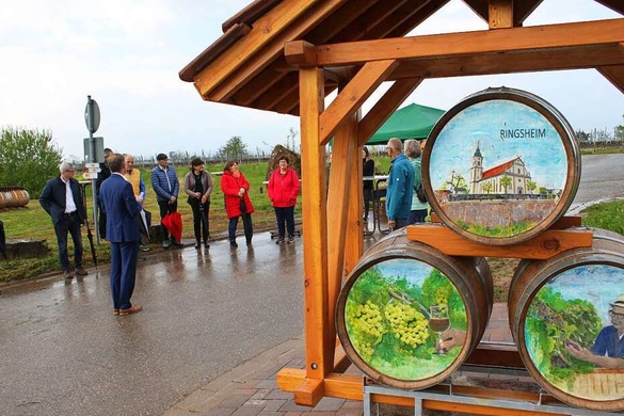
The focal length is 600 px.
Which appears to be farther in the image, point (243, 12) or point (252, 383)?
point (252, 383)

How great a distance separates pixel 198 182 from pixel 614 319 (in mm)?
9717

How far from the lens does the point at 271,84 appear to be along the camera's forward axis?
4254mm

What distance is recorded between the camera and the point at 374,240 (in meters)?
11.5

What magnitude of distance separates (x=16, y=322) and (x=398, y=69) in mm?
5560

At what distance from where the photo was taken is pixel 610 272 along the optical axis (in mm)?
3036

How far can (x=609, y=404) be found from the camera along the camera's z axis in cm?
307

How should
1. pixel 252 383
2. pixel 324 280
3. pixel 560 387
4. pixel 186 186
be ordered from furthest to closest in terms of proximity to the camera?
pixel 186 186 > pixel 252 383 > pixel 324 280 > pixel 560 387

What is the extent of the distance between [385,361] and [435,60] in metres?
1.93

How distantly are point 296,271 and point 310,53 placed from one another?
5.95 metres

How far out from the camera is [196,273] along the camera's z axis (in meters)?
9.49

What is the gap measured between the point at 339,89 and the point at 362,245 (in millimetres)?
1256

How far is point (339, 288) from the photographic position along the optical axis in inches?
157

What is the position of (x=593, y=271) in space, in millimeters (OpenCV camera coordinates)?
(1429, 322, 3067)

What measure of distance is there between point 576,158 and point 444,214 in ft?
2.42

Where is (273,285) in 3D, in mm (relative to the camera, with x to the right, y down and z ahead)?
(-536, 1079, 8418)

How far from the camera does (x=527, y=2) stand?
4.31 meters

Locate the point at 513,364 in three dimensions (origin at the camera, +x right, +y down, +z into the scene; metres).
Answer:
(1.39, 1.08, 4.16)

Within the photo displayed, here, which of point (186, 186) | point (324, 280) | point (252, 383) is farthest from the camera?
point (186, 186)

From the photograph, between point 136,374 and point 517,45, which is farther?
point 136,374

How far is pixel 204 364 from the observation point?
5398 millimetres

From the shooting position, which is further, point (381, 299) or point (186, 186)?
point (186, 186)

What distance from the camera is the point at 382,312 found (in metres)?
3.46
